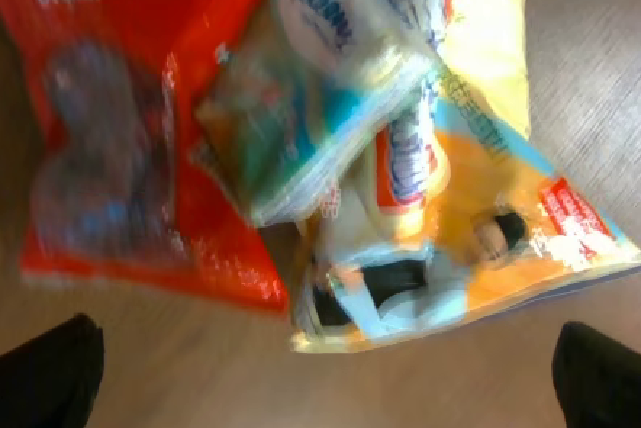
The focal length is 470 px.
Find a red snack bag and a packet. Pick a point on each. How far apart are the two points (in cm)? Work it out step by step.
Red snack bag: at (125, 3), depth ≈ 11.7 cm
Packet: at (328, 70), depth ≈ 11.3 cm
Gap across the image ≈ 5.4 cm
Depth gap = 11.7 - 11.3 = 0.4 cm
Distance = √(gap across the image² + depth gap²) = √(5.4² + 0.4²) = 5.4 cm
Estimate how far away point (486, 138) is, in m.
0.157
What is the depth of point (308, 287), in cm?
16.3
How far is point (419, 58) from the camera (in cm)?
11.0
